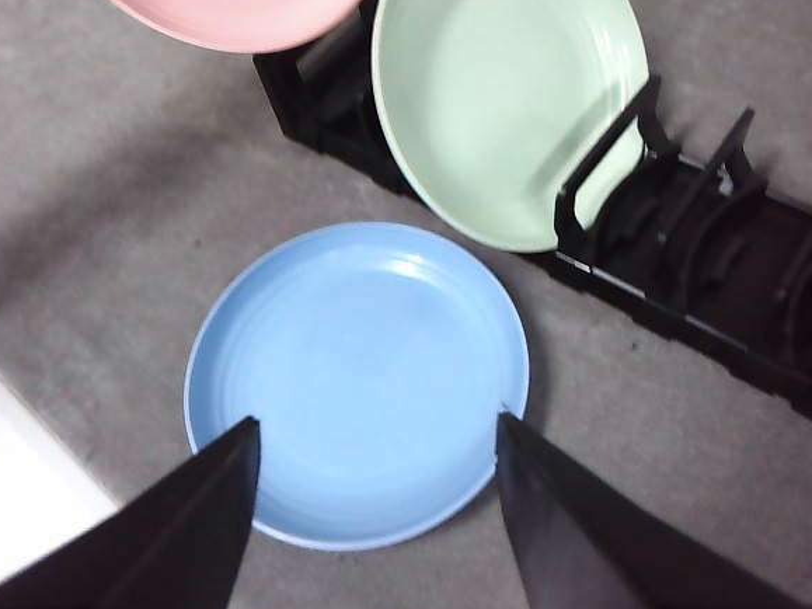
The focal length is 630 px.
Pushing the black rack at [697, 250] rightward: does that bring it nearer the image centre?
no

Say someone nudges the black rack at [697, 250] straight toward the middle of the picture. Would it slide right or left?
left

